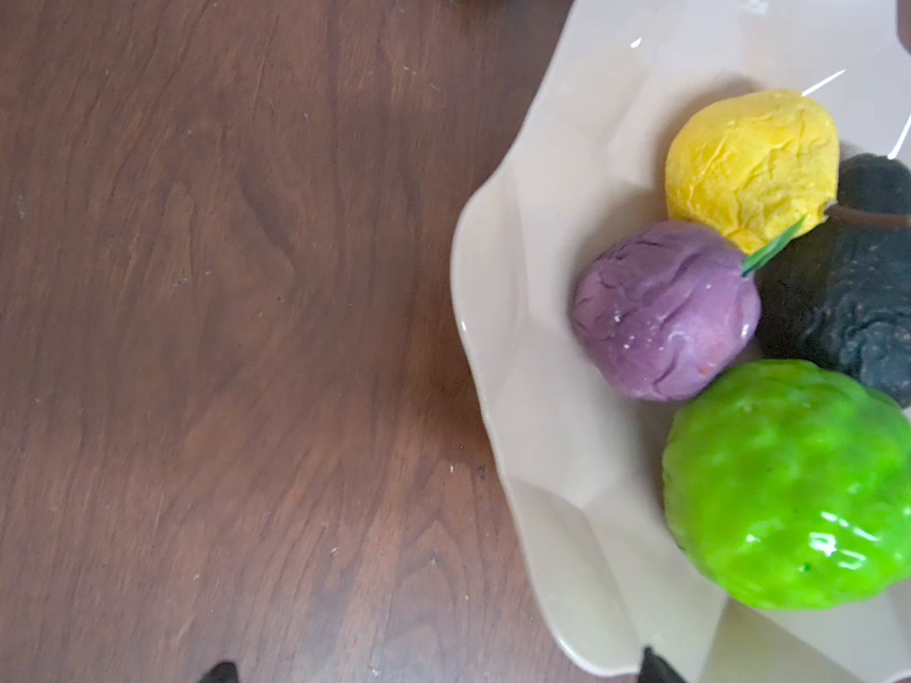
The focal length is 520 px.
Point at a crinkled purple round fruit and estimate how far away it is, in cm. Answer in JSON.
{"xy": [663, 314], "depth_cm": 16.6}
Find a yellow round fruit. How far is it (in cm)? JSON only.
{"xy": [756, 152], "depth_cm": 17.7}
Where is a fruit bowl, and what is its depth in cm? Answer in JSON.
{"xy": [663, 46], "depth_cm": 18.2}
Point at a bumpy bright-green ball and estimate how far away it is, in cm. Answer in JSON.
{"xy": [802, 475], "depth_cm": 15.2}
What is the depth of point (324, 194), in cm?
19.9
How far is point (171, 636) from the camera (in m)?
0.18
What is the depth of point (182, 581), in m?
0.18
